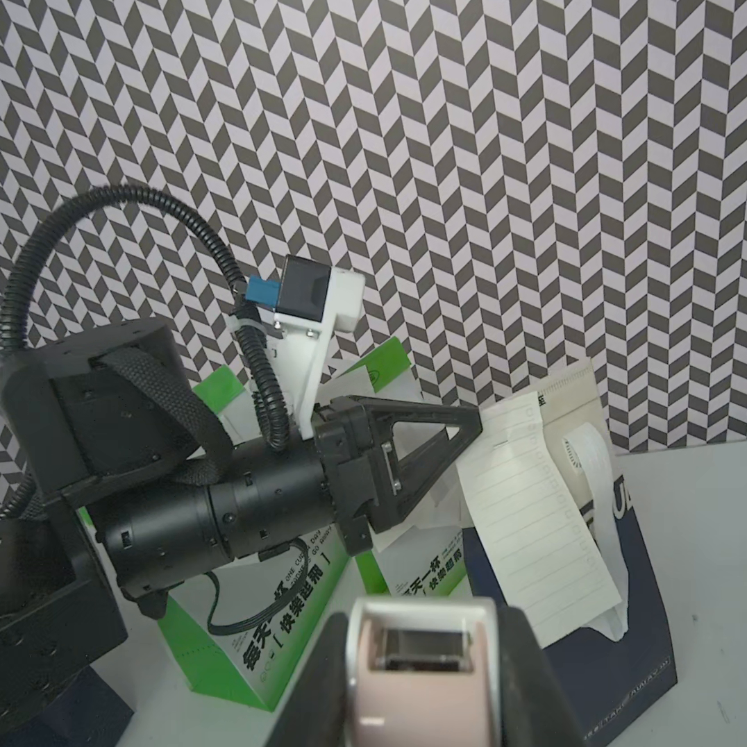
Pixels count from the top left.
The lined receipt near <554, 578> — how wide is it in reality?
6 cm
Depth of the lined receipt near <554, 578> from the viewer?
28 cm
